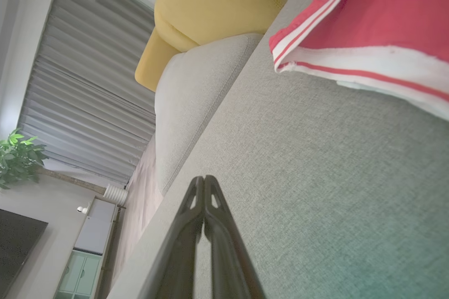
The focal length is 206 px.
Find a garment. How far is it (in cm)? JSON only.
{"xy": [376, 37], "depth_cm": 11.3}
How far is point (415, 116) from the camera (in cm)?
10.9
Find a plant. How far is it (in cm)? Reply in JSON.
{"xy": [14, 160], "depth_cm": 262.8}
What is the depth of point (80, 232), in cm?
234.2
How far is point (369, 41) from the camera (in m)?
0.12
